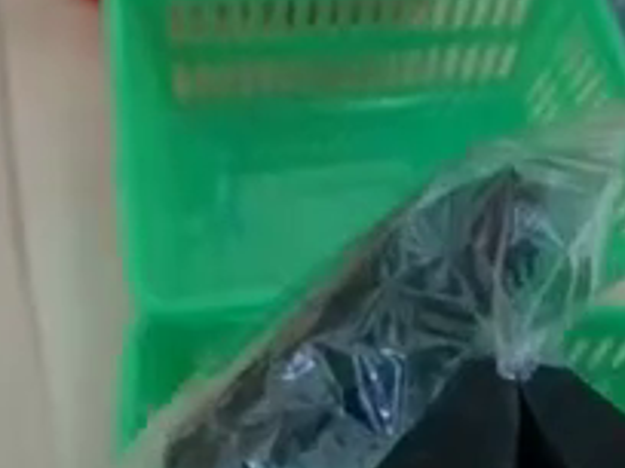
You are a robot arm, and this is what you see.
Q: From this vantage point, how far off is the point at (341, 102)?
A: Approximately 34.6 centimetres.
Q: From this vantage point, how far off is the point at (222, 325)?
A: Approximately 24.6 centimetres.
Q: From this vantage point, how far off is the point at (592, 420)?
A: Approximately 8.5 centimetres.
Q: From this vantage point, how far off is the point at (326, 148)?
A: Approximately 33.7 centimetres.
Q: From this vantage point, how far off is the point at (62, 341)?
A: Approximately 29.9 centimetres.
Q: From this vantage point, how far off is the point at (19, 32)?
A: Approximately 35.2 centimetres.
